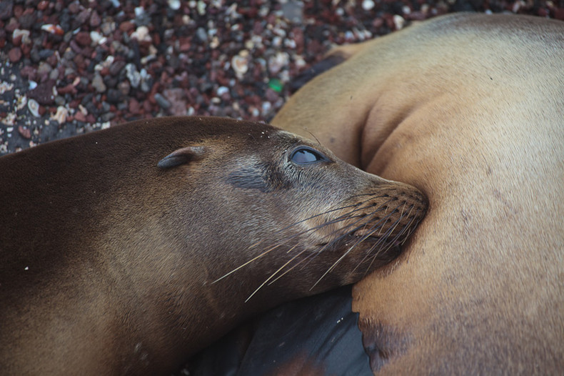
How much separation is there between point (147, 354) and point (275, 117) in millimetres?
1830

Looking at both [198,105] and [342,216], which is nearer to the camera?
[342,216]

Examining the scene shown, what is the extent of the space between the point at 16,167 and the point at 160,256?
76 centimetres

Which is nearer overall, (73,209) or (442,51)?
(73,209)

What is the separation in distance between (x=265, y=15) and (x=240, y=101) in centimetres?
82

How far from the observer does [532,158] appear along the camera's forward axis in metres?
2.23

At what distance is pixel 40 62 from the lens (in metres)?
3.76

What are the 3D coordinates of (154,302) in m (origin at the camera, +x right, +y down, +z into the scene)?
(-0.54, 0.48, 2.22)

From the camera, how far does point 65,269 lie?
2.09 m

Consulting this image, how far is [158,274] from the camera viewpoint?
222 centimetres

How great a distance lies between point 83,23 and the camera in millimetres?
3896

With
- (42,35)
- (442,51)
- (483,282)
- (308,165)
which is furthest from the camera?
(42,35)

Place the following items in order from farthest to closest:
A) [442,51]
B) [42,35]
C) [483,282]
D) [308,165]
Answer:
1. [42,35]
2. [442,51]
3. [308,165]
4. [483,282]

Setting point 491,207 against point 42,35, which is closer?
point 491,207

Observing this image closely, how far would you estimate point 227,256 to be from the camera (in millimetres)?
2307

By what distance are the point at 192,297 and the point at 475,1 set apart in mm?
3786

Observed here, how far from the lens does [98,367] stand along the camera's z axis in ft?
6.89

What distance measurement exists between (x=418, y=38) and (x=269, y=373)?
2.25 metres

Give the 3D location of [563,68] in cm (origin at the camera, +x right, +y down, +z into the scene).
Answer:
(137, -58, 257)

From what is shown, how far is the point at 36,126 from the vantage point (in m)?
3.62

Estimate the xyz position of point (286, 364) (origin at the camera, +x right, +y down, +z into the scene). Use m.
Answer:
(0.02, 0.76, 2.27)

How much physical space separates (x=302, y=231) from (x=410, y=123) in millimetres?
970

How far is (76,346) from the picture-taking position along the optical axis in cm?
204
